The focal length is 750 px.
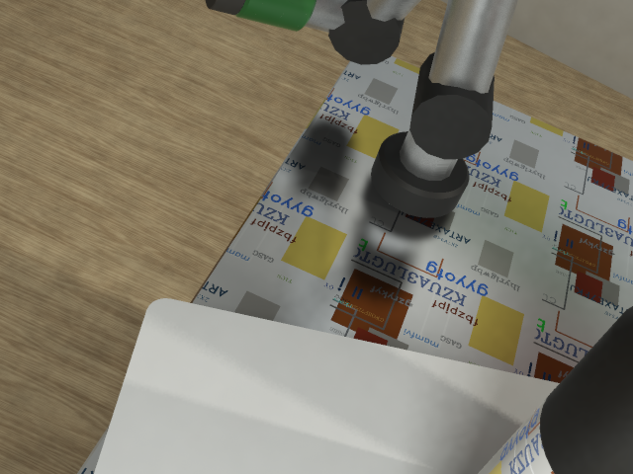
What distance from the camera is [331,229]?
0.682 m

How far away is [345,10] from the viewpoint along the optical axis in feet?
2.310

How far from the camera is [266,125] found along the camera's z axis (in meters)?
2.119

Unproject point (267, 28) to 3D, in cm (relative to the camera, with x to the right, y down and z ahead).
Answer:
(-15.9, -67.8, 243.3)

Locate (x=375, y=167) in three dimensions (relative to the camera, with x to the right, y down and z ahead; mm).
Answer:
(57, -67, 725)

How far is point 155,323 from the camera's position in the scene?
0.574 metres

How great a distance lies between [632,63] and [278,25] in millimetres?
2271

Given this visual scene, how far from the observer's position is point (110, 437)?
0.510 metres

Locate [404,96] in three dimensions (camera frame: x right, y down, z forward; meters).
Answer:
(0.099, -0.159, 0.842)

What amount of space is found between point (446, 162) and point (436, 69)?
0.095 meters

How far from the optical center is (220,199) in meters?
1.895

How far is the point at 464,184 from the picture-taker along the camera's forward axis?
2.343 ft

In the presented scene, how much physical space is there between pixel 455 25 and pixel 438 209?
18.6 centimetres

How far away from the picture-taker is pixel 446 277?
0.676 metres

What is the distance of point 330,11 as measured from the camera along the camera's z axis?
2.305ft
